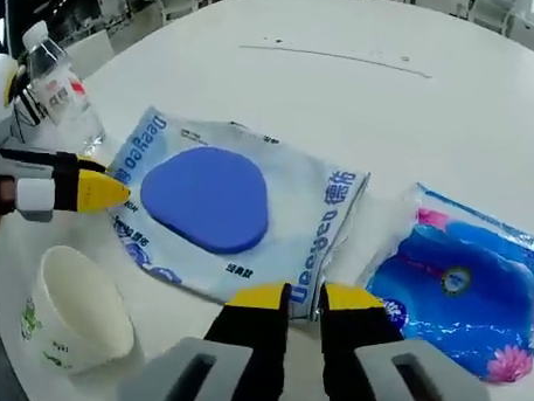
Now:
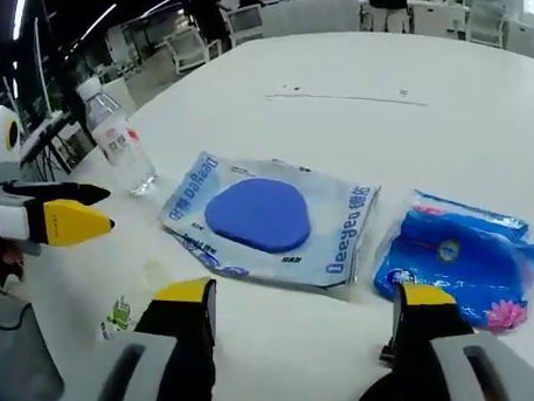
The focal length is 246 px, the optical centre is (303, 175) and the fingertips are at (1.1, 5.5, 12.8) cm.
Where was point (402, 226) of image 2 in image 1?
[402, 243]
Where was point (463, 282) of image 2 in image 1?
[465, 322]
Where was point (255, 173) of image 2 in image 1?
[208, 140]
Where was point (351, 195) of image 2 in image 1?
[328, 184]
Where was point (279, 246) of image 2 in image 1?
[225, 246]
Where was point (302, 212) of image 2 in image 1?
[260, 200]
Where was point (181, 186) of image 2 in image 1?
[121, 153]
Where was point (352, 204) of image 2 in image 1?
[329, 196]
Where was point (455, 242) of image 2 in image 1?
[465, 269]
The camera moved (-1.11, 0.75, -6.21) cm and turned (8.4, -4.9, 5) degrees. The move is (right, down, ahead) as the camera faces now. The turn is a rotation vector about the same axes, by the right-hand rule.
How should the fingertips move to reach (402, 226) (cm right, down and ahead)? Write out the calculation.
Same point in image 1: (402, 243)
Lens distortion: small
Without the rotation = (402, 243) rotated by (-8.4, 4.9, -5) degrees = (441, 277)
Disparity in y = 277 − 226 = 51 px
Pixels from centre = 277 − 175 = 102 px
Depth = (focal length × move down − pixels from centre × move ahead) / disparity = (246 × 0.75 − 102 × (-6.21)) / 51 = (184.5 − (-633.42)) / 51 = 817.92 / 51 = 16.0 cm
Right of the camera ≈ 6.9 cm
Down from the camera ≈ 3.5 cm
Offset = (right, down, depth) − fingertips = (6.9, 3.5, 16.0) − (1.1, 5.5, 12.8) = (5.8, -2.0, 3.2) cm
Is that point where the fingertips would close? no
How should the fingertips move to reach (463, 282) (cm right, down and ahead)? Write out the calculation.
Same point in image 1: (465, 322)
Lens distortion: too large to triangulate
Depth ≈ 13.8 cm
Right of the camera ≈ 11.5 cm
Down from the camera ≈ 7.7 cm
Offset = (right, down, depth) − fingertips = (11.5, 7.7, 13.8) − (1.1, 5.5, 12.8) = (10.4, 2.2, 1.0) cm
Is that point where the fingertips would close? no
